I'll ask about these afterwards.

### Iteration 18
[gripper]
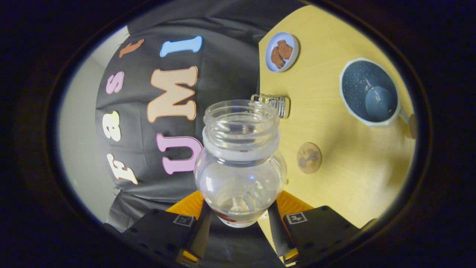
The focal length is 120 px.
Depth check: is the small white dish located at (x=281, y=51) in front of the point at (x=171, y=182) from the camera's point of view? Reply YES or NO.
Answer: YES
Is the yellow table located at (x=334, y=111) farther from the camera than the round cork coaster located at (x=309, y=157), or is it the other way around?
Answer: The more distant is the round cork coaster.
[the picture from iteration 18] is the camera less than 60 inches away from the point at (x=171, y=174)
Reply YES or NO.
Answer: YES
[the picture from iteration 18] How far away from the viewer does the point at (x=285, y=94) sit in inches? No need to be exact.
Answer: Approximately 15 inches.

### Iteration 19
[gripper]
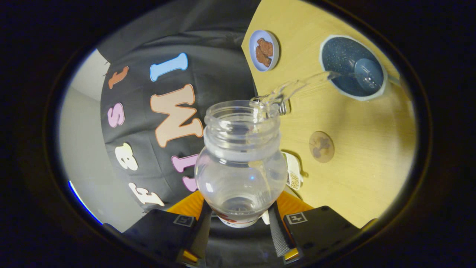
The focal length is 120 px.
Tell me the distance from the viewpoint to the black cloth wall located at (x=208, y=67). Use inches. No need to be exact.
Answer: 23 inches, roughly.

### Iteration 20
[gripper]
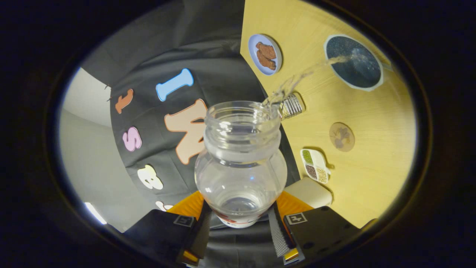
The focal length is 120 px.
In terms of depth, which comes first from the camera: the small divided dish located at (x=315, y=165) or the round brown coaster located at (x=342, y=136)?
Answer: The round brown coaster is nearer the lens.
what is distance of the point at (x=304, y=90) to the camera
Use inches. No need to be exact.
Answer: The point at (x=304, y=90) sits about 12 inches away.
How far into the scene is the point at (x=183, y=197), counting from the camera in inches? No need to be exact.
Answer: Around 29 inches.

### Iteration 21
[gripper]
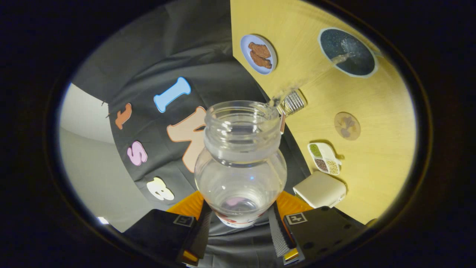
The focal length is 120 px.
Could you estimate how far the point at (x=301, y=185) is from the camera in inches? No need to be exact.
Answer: 17 inches or so.

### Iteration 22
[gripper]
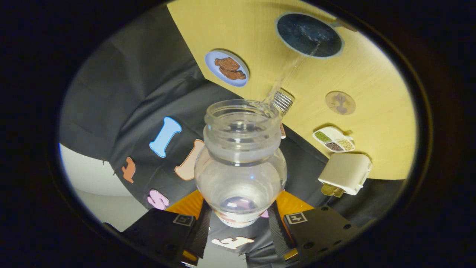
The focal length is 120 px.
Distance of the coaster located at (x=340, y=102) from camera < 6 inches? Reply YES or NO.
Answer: NO
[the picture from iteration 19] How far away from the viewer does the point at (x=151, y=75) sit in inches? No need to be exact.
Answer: Looks like 22 inches.
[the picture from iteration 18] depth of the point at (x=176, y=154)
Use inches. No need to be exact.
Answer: I'd estimate 26 inches.

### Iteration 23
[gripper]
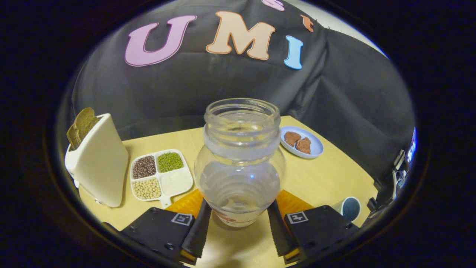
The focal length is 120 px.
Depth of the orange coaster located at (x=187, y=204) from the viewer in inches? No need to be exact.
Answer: About 4 inches from the camera.
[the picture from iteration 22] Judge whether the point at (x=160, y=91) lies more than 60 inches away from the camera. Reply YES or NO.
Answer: NO
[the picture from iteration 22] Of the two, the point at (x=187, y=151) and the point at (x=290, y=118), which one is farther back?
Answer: The point at (x=187, y=151), I'd say.
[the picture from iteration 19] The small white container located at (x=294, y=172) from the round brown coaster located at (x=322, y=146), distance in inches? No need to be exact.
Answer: That's roughly 7 inches.
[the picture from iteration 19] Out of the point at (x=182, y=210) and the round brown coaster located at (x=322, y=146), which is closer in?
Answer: The point at (x=182, y=210) is in front.
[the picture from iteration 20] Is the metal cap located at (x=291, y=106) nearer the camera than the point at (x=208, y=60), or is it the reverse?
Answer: The metal cap located at (x=291, y=106) sits closer.
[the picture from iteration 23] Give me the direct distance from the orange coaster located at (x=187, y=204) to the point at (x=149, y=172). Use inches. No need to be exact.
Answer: About 8 inches.
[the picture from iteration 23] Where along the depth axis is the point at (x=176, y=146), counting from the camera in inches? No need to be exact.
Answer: 13 inches from the camera.
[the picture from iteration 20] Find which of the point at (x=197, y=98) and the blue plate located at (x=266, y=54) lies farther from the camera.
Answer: It would be the point at (x=197, y=98).
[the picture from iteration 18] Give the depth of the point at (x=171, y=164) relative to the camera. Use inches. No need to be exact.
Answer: About 26 inches.
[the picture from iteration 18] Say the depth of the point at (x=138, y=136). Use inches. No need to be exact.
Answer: It's 23 inches away.
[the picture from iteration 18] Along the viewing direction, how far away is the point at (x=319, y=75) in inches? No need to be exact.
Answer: The camera is 9 inches from the point at (x=319, y=75).
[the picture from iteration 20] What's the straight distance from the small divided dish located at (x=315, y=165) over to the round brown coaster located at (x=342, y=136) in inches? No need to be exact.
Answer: They're about 8 inches apart.
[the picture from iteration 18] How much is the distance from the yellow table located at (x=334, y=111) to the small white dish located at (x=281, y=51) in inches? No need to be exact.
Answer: 12 inches
